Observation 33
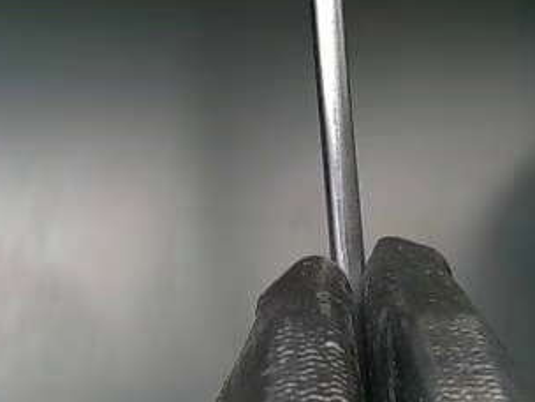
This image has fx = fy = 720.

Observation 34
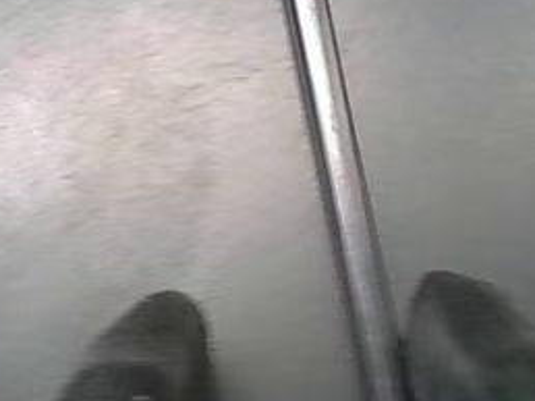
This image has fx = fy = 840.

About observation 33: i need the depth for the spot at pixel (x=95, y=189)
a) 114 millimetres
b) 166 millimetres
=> b)
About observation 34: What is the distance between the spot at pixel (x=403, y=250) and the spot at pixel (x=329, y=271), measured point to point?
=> 10 millimetres
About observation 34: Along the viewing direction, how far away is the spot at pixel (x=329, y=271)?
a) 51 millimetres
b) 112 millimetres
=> b)
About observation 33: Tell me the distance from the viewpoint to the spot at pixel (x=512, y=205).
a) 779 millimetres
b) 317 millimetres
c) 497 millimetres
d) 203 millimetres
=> d)
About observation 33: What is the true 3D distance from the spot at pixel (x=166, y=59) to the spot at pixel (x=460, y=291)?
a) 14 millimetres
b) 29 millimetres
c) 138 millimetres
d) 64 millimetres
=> c)
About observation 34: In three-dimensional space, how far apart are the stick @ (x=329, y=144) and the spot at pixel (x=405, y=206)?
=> 14 millimetres
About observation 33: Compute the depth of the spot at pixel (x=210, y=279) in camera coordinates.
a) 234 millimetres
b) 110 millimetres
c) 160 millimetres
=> c)
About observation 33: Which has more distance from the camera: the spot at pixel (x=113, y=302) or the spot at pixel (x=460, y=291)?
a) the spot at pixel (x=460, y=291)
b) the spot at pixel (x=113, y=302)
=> b)
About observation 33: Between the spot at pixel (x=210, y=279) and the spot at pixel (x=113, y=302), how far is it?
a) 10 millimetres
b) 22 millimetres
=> b)
